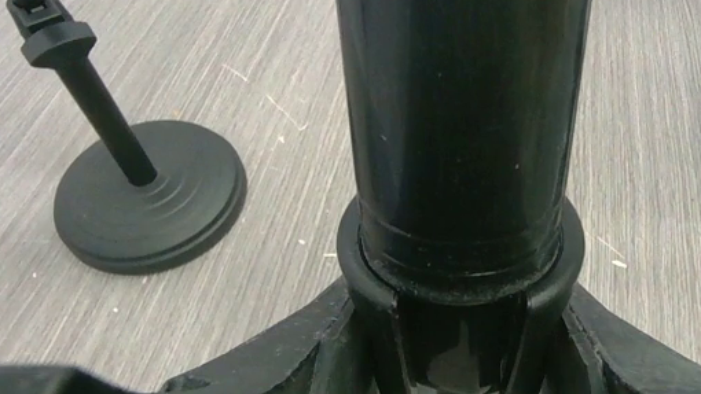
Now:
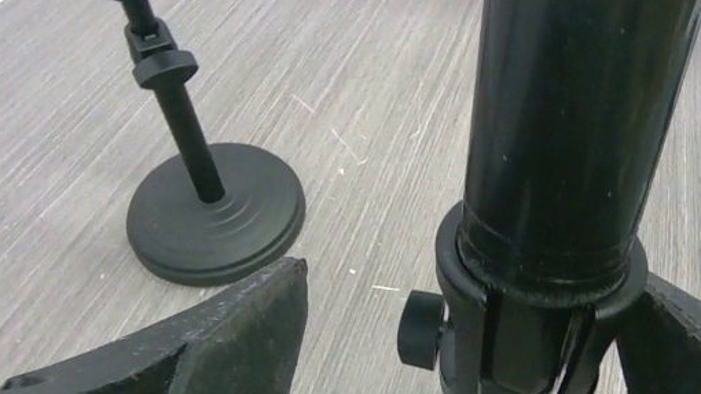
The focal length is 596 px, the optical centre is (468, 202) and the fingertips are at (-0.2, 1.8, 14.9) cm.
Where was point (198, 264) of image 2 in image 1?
[136, 251]
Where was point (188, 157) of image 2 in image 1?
[109, 139]
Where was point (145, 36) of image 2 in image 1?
[30, 9]
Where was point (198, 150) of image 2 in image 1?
[119, 131]
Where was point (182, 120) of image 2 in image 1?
[94, 99]
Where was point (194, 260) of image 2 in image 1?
[131, 247]
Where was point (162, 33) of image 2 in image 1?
[51, 4]
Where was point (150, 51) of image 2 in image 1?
[39, 25]
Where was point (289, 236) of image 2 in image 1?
[231, 213]
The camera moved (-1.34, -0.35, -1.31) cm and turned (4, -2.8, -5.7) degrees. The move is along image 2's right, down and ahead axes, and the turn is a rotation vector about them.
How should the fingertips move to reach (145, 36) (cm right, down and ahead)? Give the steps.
Same point in image 1: (30, 9)
Lens distortion: small
With the camera's turn undone = (30, 9) rotated by (-4, 2.8, 5.7) degrees = (100, 21)
Parallax in x = 100 - 145 = -45 px
Pixels from centre = 100 - 468 = -368 px
Depth = (focal length * move right - pixels from centre * move ahead) / parallax = (596 * (-1.34) - (-368) * (-1.31)) / (-45) = (-798.64 - 482.08) / (-45) = -1280.72 / (-45) = 28.5 cm
Right of the camera ~ -15.7 cm
Down from the camera ~ -8.0 cm
Offset = (right, down, depth) - fingertips = (-15.7, -8.0, 28.5) - (-0.2, 1.8, 14.9) = (-15.5, -9.8, 13.6) cm
Is that point where the fingertips would close? no
